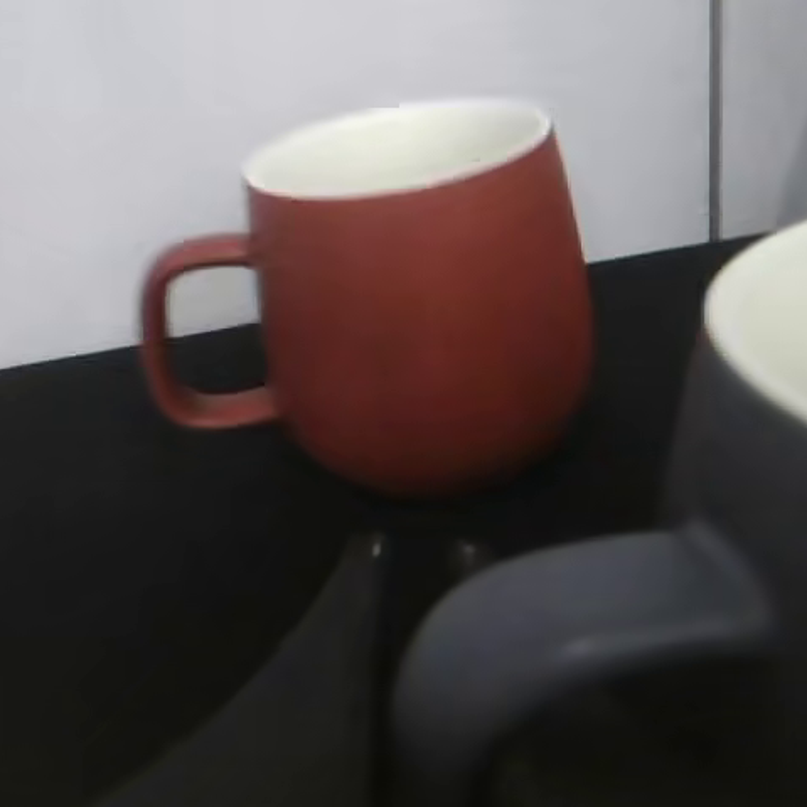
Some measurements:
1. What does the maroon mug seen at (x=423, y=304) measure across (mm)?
About 116 millimetres
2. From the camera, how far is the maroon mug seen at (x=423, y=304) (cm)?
About 17.8 centimetres
